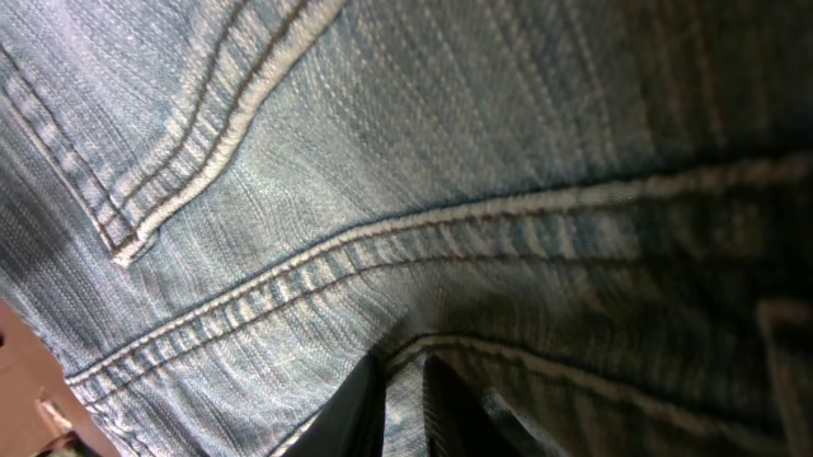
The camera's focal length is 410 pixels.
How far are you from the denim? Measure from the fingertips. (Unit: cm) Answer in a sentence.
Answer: It measures 5 cm.
